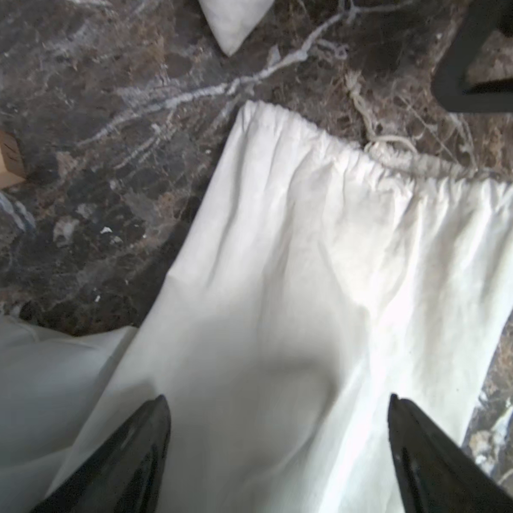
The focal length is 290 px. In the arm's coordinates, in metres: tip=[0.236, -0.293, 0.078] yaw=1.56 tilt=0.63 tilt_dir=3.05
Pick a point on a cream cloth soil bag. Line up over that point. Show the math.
Cream cloth soil bag: at (345, 278)
Spot straight below the gripper: (270, 365)
Gap right in the picture ≈ 0.035 m
Gap up in the picture ≈ 0.042 m
Picture right, in the arm's axes = (cos(yaw), sin(yaw)) = (cos(1.56), sin(1.56)) = (0.011, 1.000)
Picture up, in the arm's axes = (-sin(yaw), cos(yaw)) = (-1.000, 0.011)
Move = gap right × picture right + gap up × picture up = 0.035 × (0.011, 1.000) + 0.042 × (-1.000, 0.011) = (-0.042, 0.035) m
New position = tip + move = (0.236, -0.293) + (-0.042, 0.035) = (0.194, -0.258) m
Distance to move = √((-0.042)² + 0.035²) = 0.055 m
Already lined up (within 0.02 m)? 0.055 ≥ 0.02, so no
